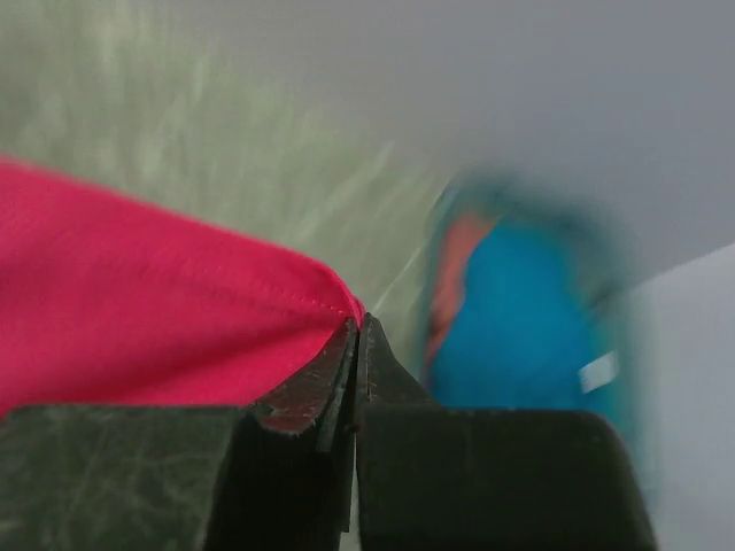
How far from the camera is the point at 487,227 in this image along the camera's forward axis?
495mm

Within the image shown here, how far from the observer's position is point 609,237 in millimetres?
536

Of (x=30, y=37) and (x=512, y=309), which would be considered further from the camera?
(x=30, y=37)

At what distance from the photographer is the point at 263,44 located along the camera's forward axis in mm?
521

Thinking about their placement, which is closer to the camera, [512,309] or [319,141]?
[512,309]

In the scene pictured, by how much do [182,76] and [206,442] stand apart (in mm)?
572

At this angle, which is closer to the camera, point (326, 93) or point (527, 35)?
point (527, 35)

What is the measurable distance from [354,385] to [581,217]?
1.648 feet

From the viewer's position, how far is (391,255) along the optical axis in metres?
0.509

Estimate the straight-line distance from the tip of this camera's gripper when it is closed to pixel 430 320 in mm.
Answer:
275

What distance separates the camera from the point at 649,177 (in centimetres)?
46.0

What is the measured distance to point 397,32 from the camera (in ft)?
1.464

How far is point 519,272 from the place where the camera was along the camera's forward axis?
427mm

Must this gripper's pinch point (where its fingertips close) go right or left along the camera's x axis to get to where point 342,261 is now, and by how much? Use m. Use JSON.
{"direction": "left", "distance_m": 0.031}

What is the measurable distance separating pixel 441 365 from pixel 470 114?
0.273m

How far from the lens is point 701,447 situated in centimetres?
39.5

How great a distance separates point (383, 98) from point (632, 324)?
38.8 cm

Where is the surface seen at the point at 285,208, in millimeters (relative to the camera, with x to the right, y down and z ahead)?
(-99, -70, 490)

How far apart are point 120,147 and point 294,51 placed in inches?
8.53

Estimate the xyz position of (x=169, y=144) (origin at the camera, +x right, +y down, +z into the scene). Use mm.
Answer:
(-219, -137, 476)

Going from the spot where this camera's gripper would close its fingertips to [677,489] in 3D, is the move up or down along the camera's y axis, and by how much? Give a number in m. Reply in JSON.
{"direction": "down", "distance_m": 0.173}

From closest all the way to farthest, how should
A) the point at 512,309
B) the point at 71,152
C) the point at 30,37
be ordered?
the point at 512,309 < the point at 71,152 < the point at 30,37

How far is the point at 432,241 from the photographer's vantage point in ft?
1.750

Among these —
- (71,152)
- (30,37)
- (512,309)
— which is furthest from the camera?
(30,37)

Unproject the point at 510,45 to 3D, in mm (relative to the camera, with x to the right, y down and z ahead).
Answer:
(123, -209, 412)

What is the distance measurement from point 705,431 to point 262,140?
52.7 cm

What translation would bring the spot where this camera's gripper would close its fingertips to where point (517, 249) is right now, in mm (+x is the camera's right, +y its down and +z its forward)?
(145, -42, 299)
